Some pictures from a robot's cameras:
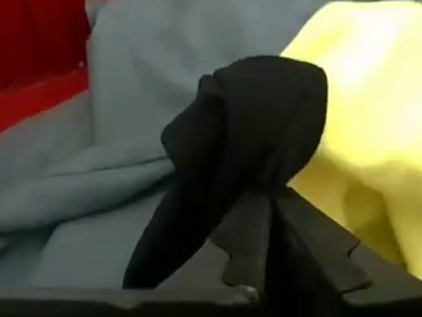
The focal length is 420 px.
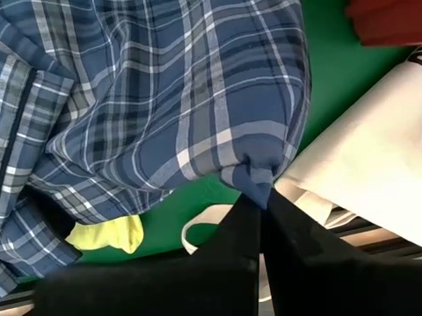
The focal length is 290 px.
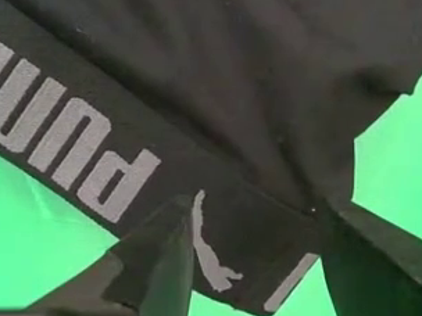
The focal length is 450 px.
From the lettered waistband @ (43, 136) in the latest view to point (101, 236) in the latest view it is 4.4cm.
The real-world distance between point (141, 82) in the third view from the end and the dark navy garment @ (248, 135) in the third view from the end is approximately 13.2cm.
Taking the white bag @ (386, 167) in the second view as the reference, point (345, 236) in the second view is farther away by 5.0cm.
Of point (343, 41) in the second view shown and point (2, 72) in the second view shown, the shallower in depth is point (2, 72) in the second view shown.
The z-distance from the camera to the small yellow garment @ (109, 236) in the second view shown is 31.3cm.
